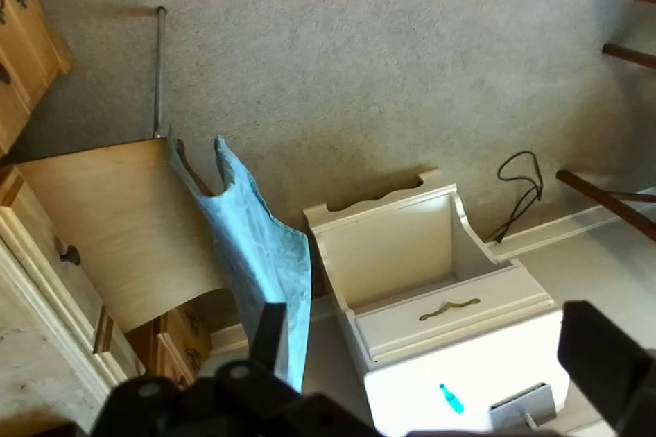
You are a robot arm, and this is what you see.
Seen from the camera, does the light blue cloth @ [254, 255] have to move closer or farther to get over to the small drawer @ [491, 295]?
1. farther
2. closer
1
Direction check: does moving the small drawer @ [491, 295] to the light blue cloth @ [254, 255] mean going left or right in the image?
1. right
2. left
2
